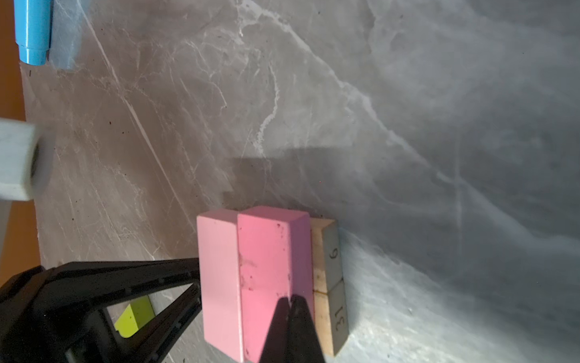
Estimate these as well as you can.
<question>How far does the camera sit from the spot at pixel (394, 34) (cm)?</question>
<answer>Roughly 9.6 cm.</answer>
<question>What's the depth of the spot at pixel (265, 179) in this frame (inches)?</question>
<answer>Roughly 5.7 in.</answer>
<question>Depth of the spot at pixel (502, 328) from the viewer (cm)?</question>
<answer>Roughly 9.1 cm.</answer>
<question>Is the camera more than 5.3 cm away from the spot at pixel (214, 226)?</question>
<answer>Yep.</answer>
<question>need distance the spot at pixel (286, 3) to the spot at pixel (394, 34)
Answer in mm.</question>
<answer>Roughly 55 mm.</answer>
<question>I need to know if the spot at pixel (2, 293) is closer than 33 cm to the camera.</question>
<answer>Yep.</answer>
